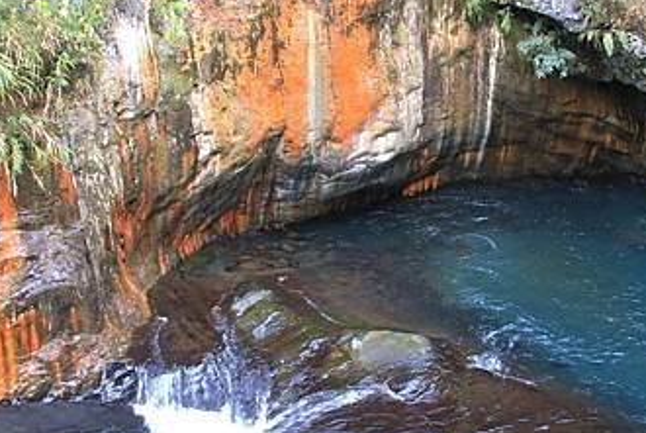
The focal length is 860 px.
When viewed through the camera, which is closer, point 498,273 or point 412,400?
point 412,400

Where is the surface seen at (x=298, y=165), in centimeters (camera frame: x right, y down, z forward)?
(-26, -56, 964)

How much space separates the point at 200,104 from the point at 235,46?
71cm

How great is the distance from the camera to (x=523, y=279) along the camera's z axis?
8.91 meters

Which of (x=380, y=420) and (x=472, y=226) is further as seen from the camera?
(x=472, y=226)

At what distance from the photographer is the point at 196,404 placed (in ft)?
23.6

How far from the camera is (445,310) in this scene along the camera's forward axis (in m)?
8.24

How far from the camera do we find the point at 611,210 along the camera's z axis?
1070 cm

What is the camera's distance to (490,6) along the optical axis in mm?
10044

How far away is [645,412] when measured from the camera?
21.8ft

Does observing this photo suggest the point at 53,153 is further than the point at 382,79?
No

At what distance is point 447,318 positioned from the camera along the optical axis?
318 inches

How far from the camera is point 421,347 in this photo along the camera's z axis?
727cm

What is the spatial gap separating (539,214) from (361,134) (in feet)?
8.48

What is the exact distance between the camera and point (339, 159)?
9.78 metres

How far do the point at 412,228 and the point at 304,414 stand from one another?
3.83m

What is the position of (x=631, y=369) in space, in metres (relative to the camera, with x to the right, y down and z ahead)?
(2.67, 1.33, 7.25)

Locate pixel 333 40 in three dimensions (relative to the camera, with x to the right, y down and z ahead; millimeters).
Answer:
(123, -1898, 9348)

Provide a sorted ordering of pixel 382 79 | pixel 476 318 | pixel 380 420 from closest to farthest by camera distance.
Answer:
1. pixel 380 420
2. pixel 476 318
3. pixel 382 79

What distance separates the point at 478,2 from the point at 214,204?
379cm

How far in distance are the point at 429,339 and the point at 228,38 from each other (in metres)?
3.64

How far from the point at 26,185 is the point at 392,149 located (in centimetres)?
433

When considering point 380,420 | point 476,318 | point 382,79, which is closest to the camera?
point 380,420
